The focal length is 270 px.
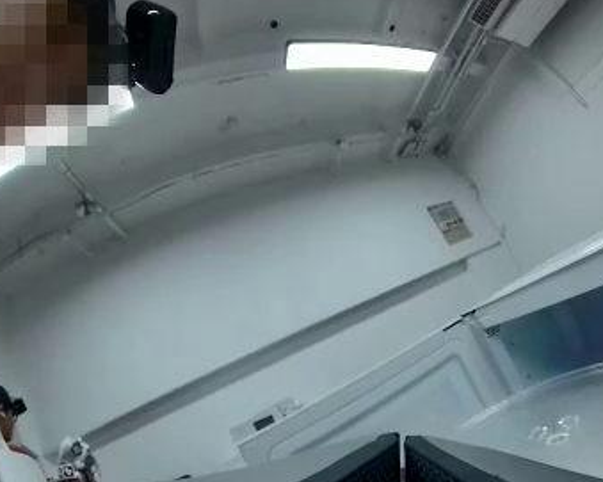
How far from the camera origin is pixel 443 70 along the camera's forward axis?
2.583 meters

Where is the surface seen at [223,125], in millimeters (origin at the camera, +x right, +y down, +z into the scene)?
(-786, -1110, 2729)

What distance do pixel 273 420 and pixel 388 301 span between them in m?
1.603

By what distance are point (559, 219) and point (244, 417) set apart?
3720 millimetres

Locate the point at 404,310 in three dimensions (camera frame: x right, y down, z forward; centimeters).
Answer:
(99.8, 67.8, 247.4)

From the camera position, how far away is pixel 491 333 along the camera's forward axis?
296mm

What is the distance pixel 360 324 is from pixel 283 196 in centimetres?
158.8

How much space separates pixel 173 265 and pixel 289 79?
1.987 meters

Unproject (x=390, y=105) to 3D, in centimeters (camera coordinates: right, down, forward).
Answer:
(95.1, -165.9, 306.8)

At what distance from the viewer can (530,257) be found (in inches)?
98.69

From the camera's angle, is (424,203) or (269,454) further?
(424,203)

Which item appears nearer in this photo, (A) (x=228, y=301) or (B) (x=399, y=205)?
(A) (x=228, y=301)

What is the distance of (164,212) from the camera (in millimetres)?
2944

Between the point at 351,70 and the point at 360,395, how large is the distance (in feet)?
9.859

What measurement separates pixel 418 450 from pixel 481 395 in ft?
1.008

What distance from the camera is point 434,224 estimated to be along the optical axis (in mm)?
2963

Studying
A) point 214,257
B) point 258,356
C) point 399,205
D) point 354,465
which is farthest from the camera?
point 399,205

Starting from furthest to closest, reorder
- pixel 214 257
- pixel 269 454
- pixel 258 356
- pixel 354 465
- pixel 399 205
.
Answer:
pixel 399 205
pixel 214 257
pixel 258 356
pixel 269 454
pixel 354 465

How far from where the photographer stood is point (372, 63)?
2014 millimetres

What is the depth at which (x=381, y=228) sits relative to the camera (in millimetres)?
2903

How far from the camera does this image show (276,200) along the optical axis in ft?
9.950

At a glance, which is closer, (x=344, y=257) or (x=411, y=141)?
(x=344, y=257)

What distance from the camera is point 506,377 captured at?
265 millimetres
